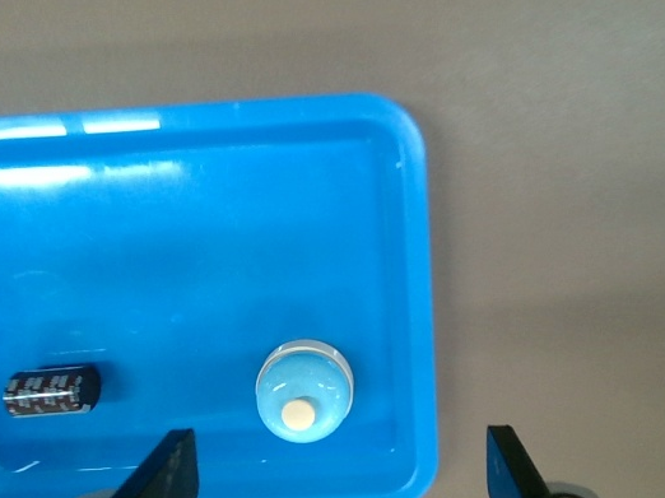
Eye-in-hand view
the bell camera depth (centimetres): 30.0
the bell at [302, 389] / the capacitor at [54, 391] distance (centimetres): 15.8
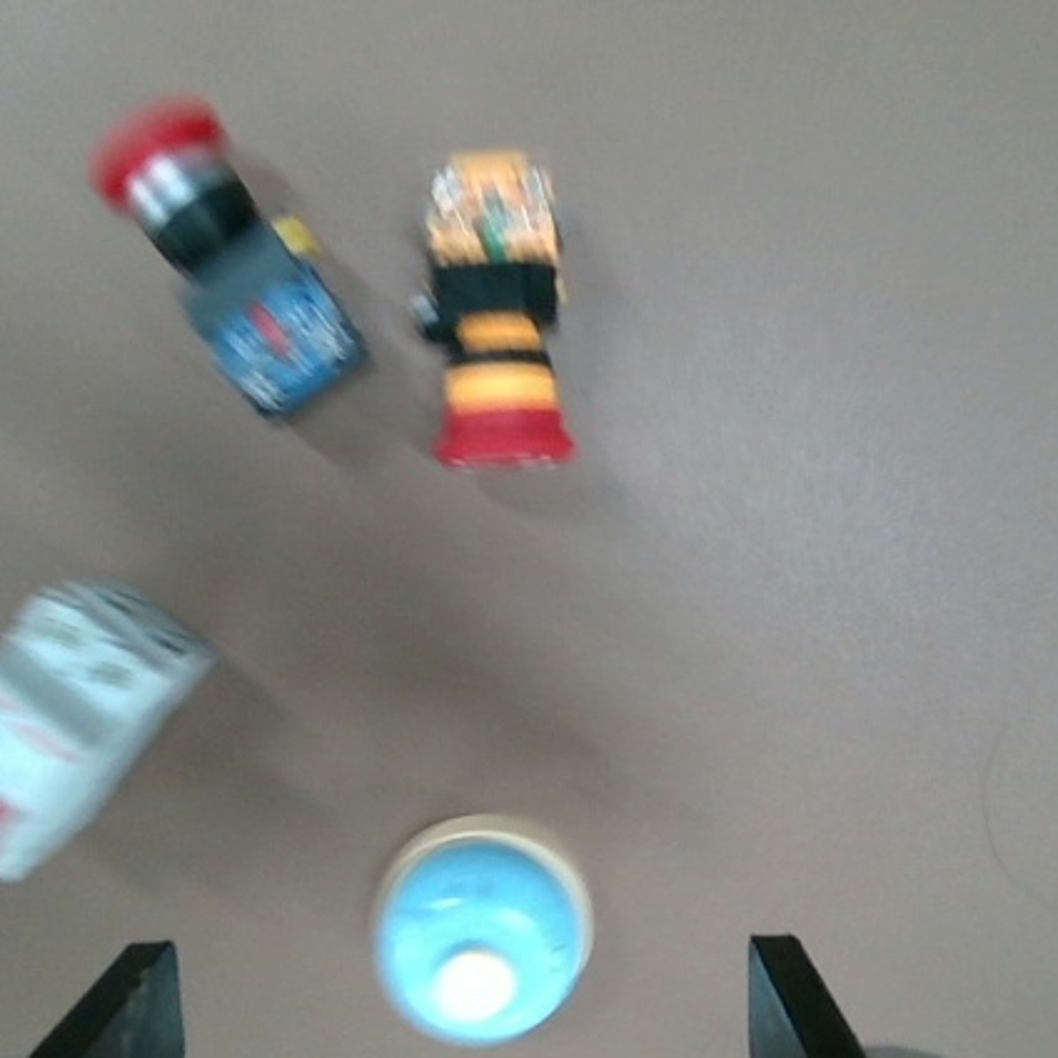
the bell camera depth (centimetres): 26.6
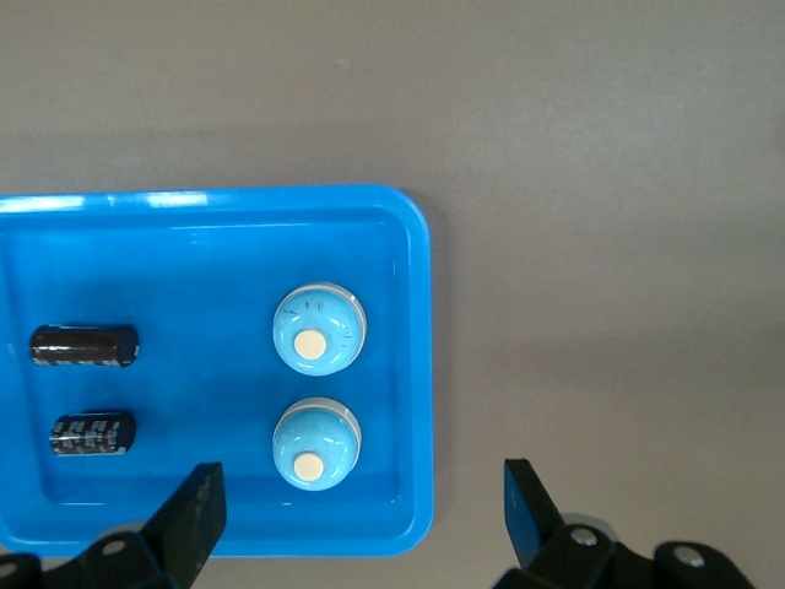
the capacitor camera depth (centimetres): 31.9
